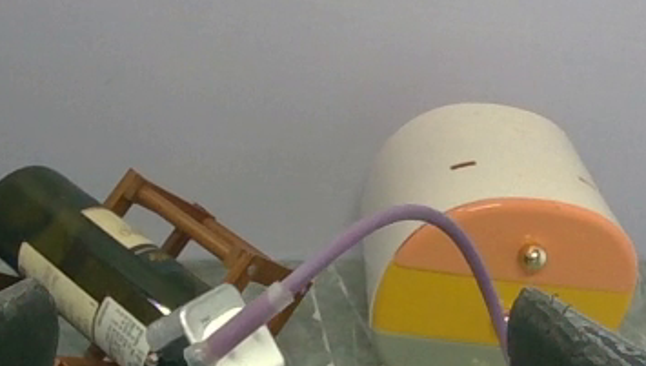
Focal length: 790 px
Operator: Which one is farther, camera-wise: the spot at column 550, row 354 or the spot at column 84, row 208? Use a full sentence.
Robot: Comparing the spot at column 84, row 208 and the spot at column 550, row 354, the more distant object is the spot at column 84, row 208.
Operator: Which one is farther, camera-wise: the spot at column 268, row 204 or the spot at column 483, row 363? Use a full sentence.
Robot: Comparing the spot at column 483, row 363 and the spot at column 268, row 204, the more distant object is the spot at column 268, row 204.
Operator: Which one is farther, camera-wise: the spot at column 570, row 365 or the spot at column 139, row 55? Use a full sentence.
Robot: Comparing the spot at column 139, row 55 and the spot at column 570, row 365, the more distant object is the spot at column 139, row 55.
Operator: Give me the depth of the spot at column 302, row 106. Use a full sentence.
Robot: The estimated depth of the spot at column 302, row 106 from the camera is 81.2 centimeters.
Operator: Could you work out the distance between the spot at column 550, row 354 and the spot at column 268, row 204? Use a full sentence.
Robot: Between the spot at column 550, row 354 and the spot at column 268, row 204, the distance is 75.9 centimeters.
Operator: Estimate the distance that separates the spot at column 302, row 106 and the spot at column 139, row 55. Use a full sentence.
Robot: distance from the spot at column 302, row 106 to the spot at column 139, row 55 is roughly 17.3 centimeters
